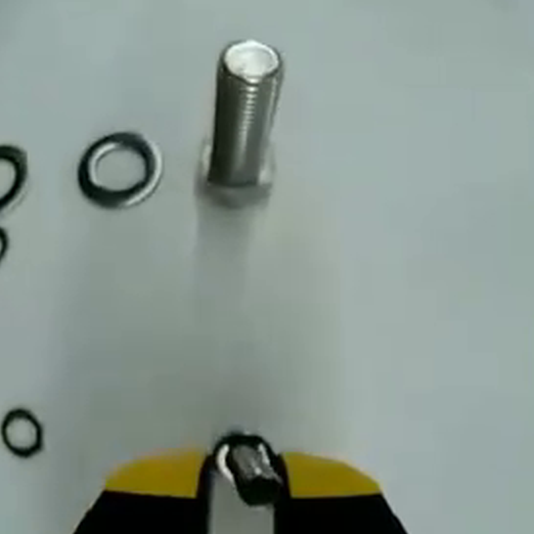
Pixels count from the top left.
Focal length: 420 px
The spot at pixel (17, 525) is 0 cm above the table.
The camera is 15 cm above the table.
